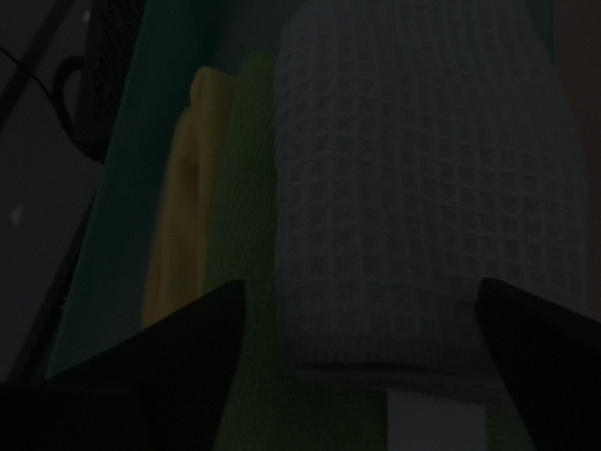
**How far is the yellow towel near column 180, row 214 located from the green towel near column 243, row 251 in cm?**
5.6

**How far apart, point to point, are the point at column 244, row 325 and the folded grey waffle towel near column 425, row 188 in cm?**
6.8

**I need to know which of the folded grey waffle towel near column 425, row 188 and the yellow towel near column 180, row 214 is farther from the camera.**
yellow towel

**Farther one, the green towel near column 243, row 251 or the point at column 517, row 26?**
point at column 517, row 26

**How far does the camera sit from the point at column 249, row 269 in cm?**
12.1

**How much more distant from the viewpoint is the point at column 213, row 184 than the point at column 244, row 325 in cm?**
3.9

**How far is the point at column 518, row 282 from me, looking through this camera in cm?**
11.8

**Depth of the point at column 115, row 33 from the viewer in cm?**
64.2

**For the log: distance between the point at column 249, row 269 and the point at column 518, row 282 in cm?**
8.1

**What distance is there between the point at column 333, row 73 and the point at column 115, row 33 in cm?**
64.0

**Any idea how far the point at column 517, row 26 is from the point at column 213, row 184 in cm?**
13.3

